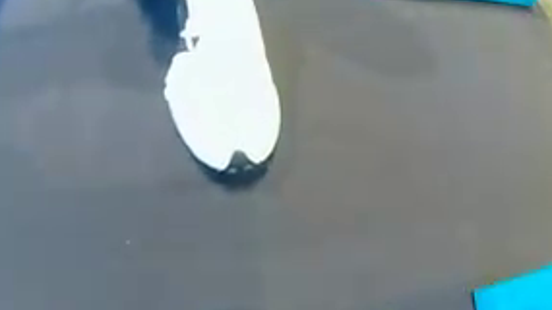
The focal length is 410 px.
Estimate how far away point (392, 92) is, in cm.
44.0
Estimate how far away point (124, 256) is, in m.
0.385
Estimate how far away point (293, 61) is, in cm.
45.8
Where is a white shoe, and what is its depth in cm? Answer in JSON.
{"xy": [223, 99], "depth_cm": 35.7}
